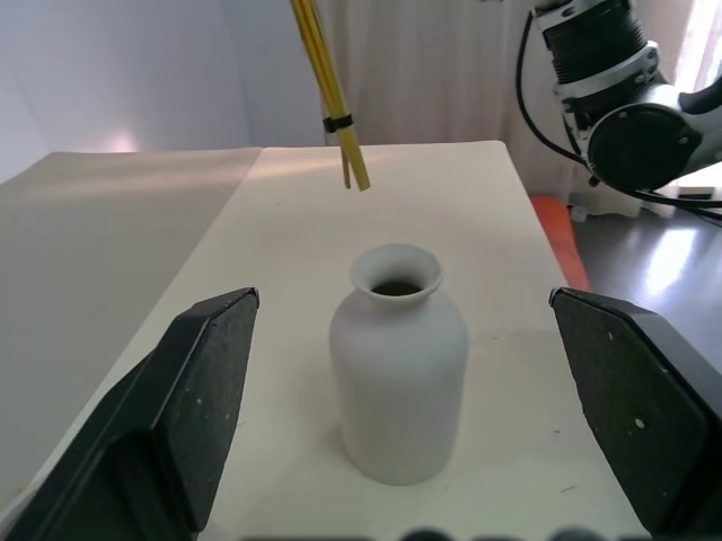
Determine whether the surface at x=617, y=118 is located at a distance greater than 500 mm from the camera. No.
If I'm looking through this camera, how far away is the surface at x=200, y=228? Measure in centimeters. 56.1
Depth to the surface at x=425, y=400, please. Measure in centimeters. 23.6
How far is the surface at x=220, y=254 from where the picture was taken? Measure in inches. 19.9
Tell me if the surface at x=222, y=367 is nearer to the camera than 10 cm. Yes.
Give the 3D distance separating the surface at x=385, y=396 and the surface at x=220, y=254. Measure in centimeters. 34.1
